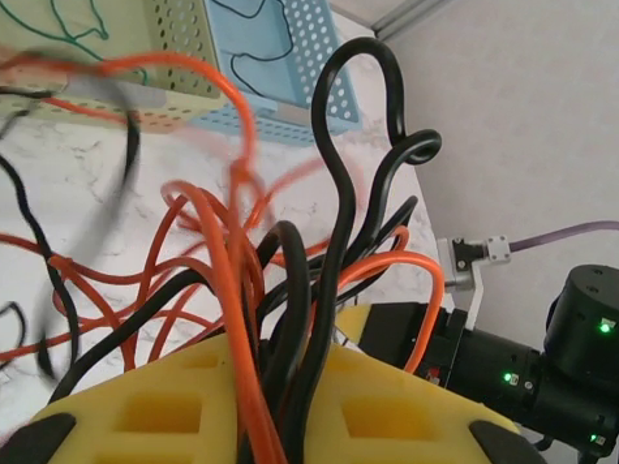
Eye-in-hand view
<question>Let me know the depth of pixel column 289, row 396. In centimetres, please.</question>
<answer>Roughly 6.9 cm.</answer>
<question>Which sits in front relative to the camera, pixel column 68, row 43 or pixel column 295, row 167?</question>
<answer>Pixel column 68, row 43.</answer>
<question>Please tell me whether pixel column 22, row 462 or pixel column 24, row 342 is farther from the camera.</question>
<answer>Pixel column 24, row 342.</answer>
